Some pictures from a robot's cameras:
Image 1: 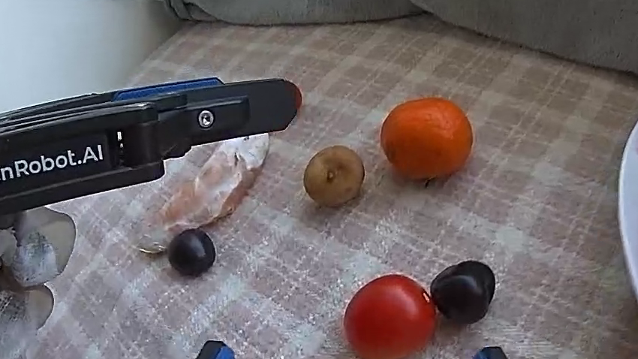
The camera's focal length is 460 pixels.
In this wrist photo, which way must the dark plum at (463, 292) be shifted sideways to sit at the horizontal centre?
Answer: Left
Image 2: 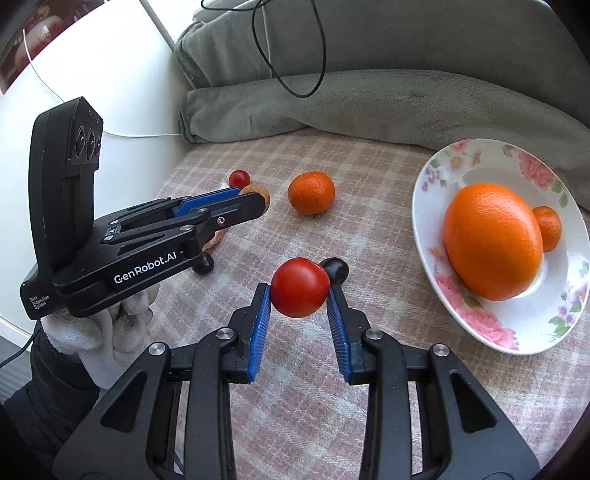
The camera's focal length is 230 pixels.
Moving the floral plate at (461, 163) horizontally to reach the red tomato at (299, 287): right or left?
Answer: Left
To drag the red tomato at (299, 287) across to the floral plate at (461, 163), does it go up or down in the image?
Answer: Up
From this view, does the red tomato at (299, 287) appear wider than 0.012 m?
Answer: Yes
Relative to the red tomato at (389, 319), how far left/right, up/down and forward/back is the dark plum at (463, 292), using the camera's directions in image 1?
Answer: 0.027 m right / 0.008 m up / 0.005 m forward
